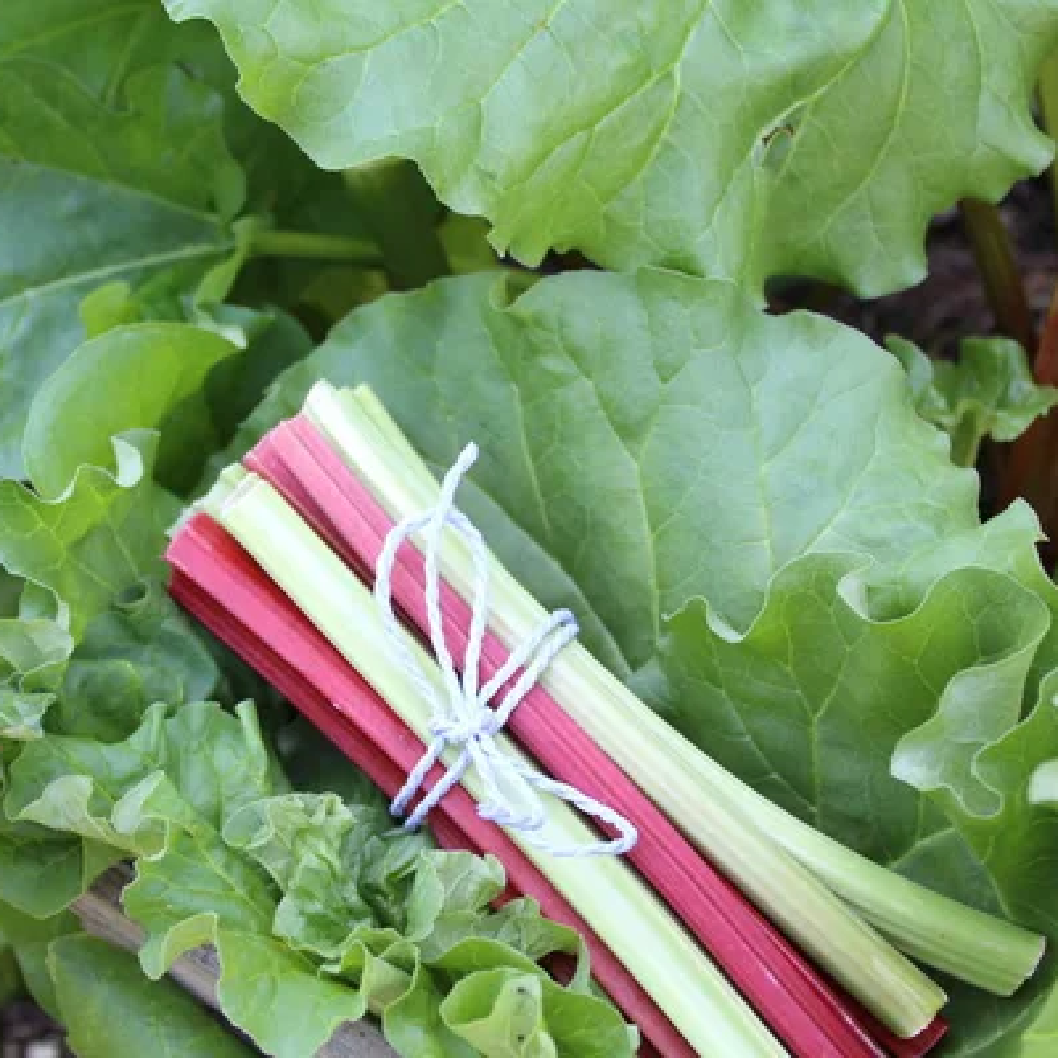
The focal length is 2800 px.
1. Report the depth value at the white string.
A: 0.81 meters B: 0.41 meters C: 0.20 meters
A: 0.81 meters
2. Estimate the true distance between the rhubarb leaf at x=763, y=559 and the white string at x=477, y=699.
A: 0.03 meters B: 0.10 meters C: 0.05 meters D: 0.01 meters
B: 0.10 meters
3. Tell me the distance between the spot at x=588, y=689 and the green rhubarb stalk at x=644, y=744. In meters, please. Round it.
0.02 meters
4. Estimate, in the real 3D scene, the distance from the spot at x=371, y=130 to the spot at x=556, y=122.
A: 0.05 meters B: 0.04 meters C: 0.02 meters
A: 0.05 meters
